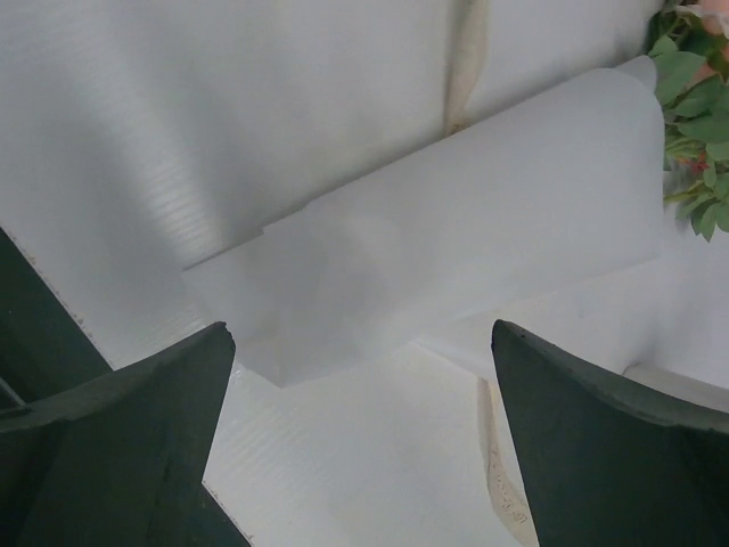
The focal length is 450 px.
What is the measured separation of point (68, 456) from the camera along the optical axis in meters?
0.07

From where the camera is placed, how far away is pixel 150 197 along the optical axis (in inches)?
7.43

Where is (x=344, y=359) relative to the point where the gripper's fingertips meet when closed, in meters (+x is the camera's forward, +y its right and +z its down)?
(0.086, -0.010, 0.025)

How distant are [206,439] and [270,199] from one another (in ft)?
0.41

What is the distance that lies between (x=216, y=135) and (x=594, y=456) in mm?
187

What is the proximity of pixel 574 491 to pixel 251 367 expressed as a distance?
0.17 metres

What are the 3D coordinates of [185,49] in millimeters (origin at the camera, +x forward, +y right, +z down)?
(187, -77, -97)

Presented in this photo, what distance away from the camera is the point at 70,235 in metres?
0.18

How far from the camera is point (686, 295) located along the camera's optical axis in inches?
18.65

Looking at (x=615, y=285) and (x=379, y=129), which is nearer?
(x=379, y=129)

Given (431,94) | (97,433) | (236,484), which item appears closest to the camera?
(97,433)

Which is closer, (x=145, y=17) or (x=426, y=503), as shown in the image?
(x=145, y=17)

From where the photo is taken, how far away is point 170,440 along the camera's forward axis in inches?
4.01

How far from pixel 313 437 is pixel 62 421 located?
0.19 meters

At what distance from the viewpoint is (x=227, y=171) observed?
203mm

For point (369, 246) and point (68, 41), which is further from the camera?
point (369, 246)

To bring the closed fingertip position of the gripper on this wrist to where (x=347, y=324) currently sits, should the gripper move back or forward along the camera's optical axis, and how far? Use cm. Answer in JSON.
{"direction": "forward", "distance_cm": 8.6}

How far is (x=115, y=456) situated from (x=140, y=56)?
6.46 inches

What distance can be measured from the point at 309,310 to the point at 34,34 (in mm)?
157

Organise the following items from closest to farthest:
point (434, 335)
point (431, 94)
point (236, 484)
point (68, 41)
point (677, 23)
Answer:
point (68, 41) < point (236, 484) < point (431, 94) < point (434, 335) < point (677, 23)

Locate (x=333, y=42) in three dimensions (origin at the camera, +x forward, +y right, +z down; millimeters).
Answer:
(221, -16, -118)

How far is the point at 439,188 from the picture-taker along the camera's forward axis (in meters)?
0.25

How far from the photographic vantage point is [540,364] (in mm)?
108

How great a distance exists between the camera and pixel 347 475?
268 mm

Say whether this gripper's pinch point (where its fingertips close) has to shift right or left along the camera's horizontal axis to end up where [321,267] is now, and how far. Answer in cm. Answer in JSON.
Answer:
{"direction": "left", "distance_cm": 2.1}

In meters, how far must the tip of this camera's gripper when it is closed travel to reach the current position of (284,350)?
0.09

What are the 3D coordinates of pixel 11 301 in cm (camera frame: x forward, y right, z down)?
(16.9, -13.6, 0.8)
